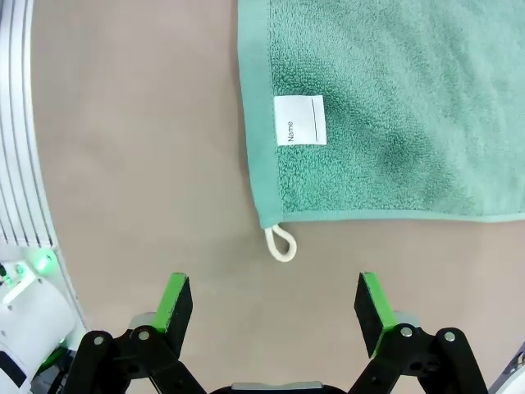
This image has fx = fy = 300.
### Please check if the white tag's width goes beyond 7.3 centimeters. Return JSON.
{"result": false}

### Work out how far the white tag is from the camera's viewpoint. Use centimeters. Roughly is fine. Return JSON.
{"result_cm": 18}

